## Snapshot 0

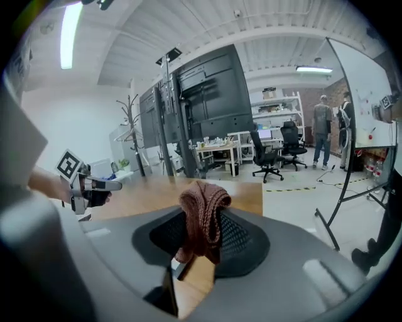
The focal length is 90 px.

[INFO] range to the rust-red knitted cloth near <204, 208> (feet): 0.3
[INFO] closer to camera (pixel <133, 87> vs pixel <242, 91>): pixel <242, 91>
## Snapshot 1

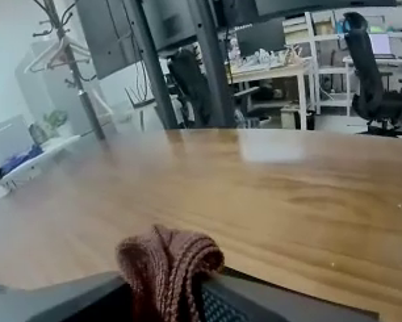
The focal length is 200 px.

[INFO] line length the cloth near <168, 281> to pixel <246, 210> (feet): 0.5
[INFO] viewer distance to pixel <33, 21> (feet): 4.8
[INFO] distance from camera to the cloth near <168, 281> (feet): 0.3
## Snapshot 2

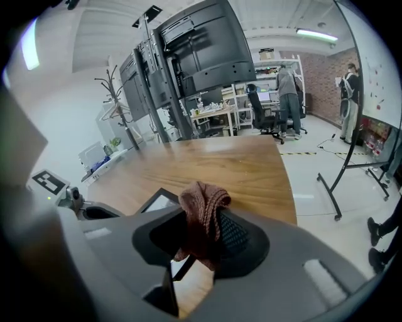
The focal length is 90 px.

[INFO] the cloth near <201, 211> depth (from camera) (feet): 0.3
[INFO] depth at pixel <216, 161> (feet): 0.9
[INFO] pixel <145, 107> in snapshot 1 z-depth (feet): 6.6
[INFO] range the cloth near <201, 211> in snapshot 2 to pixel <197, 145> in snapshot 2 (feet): 1.2
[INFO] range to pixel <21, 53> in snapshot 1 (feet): 4.7
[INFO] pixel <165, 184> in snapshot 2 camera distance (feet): 0.8
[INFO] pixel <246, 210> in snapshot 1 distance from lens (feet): 0.8
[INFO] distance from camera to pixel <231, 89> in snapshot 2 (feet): 7.7
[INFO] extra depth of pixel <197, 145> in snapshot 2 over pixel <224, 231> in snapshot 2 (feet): 1.2
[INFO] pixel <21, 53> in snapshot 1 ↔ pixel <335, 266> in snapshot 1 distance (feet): 8.6
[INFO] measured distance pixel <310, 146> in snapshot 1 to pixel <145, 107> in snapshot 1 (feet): 6.3
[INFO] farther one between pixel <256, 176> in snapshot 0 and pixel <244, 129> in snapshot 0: pixel <256, 176> in snapshot 0
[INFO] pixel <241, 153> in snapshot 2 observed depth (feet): 0.9
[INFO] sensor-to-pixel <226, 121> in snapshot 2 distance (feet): 10.5
